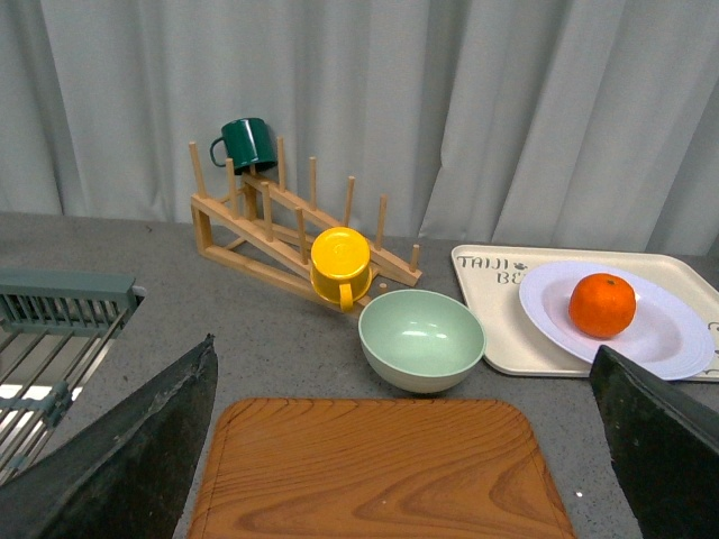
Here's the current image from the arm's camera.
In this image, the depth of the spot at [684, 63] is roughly 60.9 cm.
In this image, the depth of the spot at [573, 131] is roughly 65.1 cm.
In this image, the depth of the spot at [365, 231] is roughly 75.8 cm.
